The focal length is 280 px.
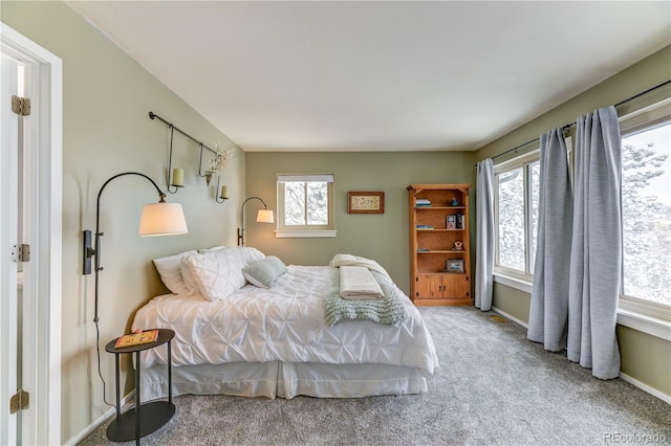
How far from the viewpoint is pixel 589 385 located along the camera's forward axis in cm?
209

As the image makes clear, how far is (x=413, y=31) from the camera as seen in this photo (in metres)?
1.71

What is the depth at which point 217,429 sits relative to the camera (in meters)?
1.67

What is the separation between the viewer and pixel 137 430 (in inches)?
57.9

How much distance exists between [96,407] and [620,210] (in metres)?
3.84

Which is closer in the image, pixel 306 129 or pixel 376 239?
pixel 306 129

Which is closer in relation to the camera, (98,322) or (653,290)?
(98,322)

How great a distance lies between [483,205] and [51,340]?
452 cm

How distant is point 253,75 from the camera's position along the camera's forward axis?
221 centimetres

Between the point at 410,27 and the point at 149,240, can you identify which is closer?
the point at 410,27

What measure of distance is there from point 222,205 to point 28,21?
2456mm

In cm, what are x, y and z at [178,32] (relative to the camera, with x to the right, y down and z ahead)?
(-97, -118, 172)

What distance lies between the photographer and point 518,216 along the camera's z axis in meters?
3.58

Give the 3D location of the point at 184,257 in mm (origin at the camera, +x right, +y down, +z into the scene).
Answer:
(-1182, 266, 2170)

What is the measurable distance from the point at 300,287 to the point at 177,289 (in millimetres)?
991

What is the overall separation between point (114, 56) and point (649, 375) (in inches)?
170

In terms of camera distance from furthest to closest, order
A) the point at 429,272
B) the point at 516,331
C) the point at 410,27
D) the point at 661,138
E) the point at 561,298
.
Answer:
1. the point at 429,272
2. the point at 516,331
3. the point at 561,298
4. the point at 661,138
5. the point at 410,27

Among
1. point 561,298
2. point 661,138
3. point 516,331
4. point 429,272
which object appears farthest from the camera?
point 429,272

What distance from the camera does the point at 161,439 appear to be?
159cm

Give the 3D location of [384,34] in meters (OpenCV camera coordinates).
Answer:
(0.30, -1.18, 1.73)

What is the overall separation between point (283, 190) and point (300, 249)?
40.8 inches

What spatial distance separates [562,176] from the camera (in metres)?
2.65

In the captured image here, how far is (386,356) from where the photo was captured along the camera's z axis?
75.6 inches
